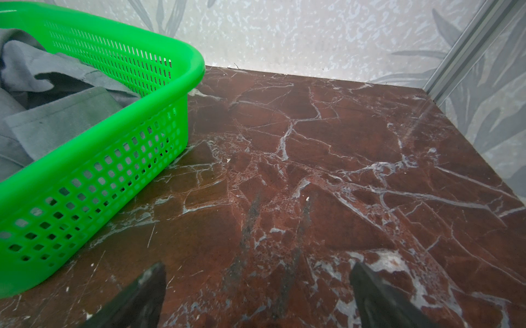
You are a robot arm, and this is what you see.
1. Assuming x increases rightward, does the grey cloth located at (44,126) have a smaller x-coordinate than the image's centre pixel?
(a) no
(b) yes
(b)
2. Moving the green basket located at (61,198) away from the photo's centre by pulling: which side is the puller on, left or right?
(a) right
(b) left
(b)
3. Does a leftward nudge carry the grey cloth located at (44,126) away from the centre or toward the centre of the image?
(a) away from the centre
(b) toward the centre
(a)
